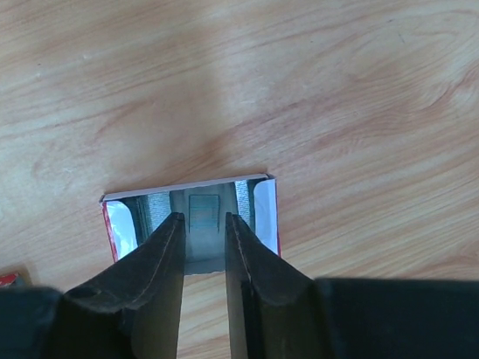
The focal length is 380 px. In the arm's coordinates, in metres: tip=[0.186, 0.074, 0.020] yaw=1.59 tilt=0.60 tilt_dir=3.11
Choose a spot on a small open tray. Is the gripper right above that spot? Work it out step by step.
Small open tray: at (140, 212)
Spot straight below the gripper: (190, 216)
Gap right in the picture ≈ -0.020 m
Gap up in the picture ≈ 0.004 m
Picture right, in the arm's axes = (cos(yaw), sin(yaw)) = (cos(1.59), sin(1.59)) = (-0.019, 1.000)
Picture up, in the arm's axes = (-sin(yaw), cos(yaw)) = (-1.000, -0.019)
Move = gap right × picture right + gap up × picture up = -0.020 × (-0.019, 1.000) + 0.004 × (-1.000, -0.019) = (-0.004, -0.020) m
Target = tip + move = (0.186, 0.074) + (-0.004, -0.020) = (0.182, 0.054) m
Length of the move = √((-0.004)² + (-0.020)²) = 0.02040 m
Lined up (within 0.02 m)? 0.02040 ≥ 0.02, so no
